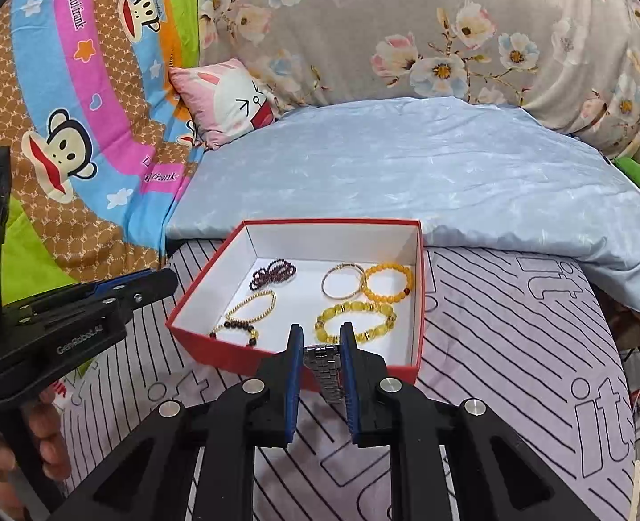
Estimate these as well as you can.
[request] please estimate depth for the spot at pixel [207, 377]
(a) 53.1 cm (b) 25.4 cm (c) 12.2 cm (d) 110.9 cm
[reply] (b) 25.4 cm
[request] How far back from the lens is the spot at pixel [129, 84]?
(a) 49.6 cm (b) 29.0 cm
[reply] (a) 49.6 cm
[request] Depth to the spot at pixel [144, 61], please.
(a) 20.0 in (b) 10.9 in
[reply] (a) 20.0 in
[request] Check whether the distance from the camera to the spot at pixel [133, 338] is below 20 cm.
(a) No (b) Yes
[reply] (a) No
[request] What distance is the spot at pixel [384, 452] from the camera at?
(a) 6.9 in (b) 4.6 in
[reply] (a) 6.9 in
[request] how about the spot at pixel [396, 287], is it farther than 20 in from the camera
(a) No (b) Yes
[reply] (a) No
